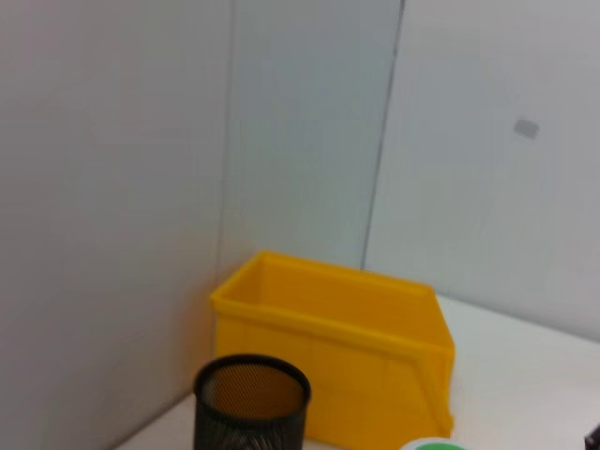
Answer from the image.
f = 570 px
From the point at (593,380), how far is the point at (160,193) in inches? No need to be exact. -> 22 inches
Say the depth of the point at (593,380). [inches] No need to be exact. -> 27 inches
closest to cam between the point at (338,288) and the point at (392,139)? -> the point at (338,288)
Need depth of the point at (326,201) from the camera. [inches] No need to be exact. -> 30 inches
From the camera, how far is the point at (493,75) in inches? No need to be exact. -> 31 inches
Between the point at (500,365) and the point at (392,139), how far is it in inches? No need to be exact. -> 14 inches
